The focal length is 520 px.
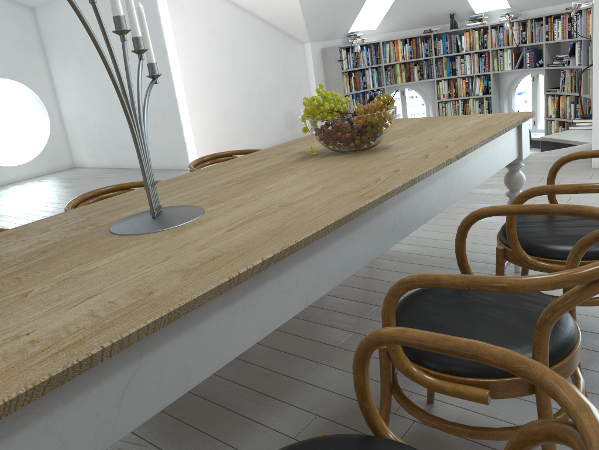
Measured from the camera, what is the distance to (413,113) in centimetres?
2655

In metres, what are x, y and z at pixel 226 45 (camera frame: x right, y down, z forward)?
(-1.01, -2.27, 7.19)

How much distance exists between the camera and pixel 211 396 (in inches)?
78.0

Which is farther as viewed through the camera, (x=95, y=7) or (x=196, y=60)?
(x=196, y=60)

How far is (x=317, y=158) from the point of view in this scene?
2051 millimetres

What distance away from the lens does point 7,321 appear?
0.93 meters

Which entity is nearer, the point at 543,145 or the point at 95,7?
the point at 95,7

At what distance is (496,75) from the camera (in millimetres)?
8908

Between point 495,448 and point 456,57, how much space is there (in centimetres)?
846

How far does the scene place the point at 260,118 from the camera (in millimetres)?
7793

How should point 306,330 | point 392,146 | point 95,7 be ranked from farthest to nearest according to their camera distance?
point 306,330, point 392,146, point 95,7

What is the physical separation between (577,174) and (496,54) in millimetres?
5135

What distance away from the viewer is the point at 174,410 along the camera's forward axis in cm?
193

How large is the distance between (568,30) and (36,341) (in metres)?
8.29

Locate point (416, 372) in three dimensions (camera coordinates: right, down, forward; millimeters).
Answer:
(270, 375, 1193)

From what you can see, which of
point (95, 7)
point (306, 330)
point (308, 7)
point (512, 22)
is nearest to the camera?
point (95, 7)

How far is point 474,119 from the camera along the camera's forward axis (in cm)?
244

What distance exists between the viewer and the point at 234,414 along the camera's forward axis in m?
1.86

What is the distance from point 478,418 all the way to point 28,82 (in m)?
8.78

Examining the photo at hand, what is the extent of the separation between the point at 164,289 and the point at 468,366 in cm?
68

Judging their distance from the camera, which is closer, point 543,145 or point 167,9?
point 543,145

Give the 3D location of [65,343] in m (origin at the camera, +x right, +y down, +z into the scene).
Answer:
(-0.37, 0.21, 0.81)

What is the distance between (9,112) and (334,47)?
35.1ft
